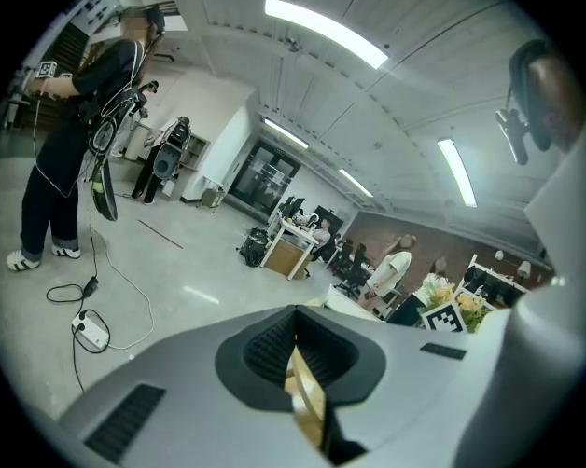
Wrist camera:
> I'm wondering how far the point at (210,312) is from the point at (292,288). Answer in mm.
1284 mm
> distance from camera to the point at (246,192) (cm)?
441 cm
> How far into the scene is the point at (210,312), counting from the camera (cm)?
90 cm
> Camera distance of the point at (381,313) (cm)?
264 cm
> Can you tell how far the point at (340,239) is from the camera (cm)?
498 cm
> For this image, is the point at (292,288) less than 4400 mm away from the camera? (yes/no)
yes
